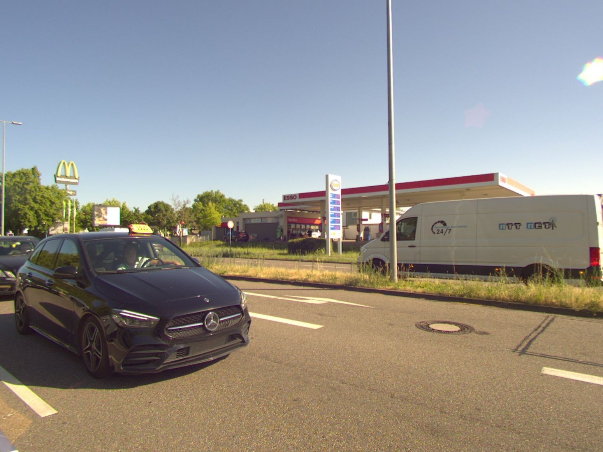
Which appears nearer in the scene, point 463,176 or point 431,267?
point 431,267

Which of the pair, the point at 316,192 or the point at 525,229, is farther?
the point at 316,192

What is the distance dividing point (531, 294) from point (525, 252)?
2.71 meters

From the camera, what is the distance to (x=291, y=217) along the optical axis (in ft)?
184

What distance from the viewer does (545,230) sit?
9823 millimetres

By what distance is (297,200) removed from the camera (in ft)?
146

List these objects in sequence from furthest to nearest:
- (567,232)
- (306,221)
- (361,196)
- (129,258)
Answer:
(306,221) > (361,196) > (567,232) > (129,258)

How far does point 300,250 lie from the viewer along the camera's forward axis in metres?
32.7

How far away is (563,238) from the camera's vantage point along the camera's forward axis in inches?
378

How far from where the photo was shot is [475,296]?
8.21m

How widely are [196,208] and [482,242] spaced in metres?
71.6

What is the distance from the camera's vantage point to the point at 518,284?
8.36m

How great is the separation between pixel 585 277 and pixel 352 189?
1219 inches

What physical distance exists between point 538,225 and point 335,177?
2275 centimetres

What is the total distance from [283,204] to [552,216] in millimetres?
37000

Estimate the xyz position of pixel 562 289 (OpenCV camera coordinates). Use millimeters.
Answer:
(5035, 1205, 7707)

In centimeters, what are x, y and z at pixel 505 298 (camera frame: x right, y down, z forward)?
(404, 141, 786)

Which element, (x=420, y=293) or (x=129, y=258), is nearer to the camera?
(x=129, y=258)

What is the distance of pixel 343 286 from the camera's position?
9.99 m

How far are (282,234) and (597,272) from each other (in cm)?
4587

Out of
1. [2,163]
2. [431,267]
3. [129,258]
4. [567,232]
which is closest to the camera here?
[129,258]

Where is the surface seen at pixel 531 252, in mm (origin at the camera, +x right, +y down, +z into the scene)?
(5762, 645, 9960)

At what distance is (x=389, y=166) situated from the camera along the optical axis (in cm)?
985
